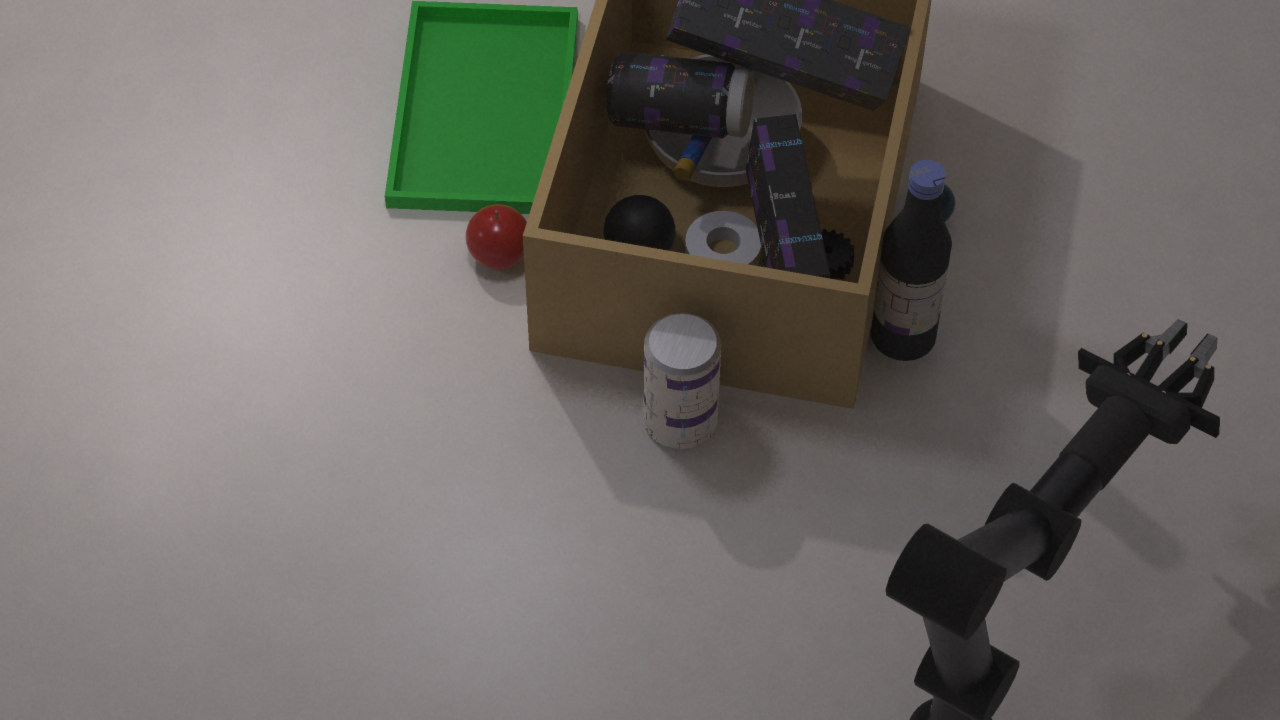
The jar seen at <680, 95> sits two hundred thirty centimetres from the camera.
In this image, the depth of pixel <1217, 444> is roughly two hundred twenty-three centimetres.
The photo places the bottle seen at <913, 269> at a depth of two hundred seventeen centimetres.
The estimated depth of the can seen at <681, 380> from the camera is two hundred thirteen centimetres.
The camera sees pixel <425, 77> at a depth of two hundred forty-seven centimetres.
